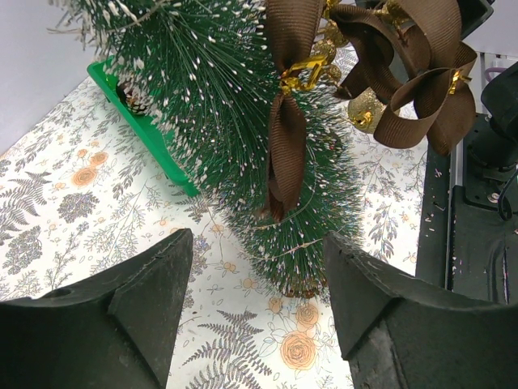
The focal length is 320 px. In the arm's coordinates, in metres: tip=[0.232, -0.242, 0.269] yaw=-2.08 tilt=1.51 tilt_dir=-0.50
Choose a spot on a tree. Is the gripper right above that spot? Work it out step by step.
Tree: at (235, 121)
Going straight down, the gripper lands at: (273, 352)
Error right in the picture ~ -0.006 m
Error up in the picture ~ 0.024 m
Picture right, in the arm's axes = (cos(yaw), sin(yaw)) = (cos(-2.08), sin(-2.08)) = (-0.487, -0.873)
Picture up, in the arm's axes = (-sin(yaw), cos(yaw)) = (0.873, -0.487)
Move = error right * picture right + error up * picture up = -0.006 * (-0.487, -0.873) + 0.024 * (0.873, -0.487) = (0.024, -0.006) m
New position = tip + move = (0.232, -0.242) + (0.024, -0.006) = (0.256, -0.248) m
Distance to move = sqrt(0.024**2 + (-0.006)**2) = 0.025 m
Lined up (within 0.02 m)? 0.025 >= 0.02, so no
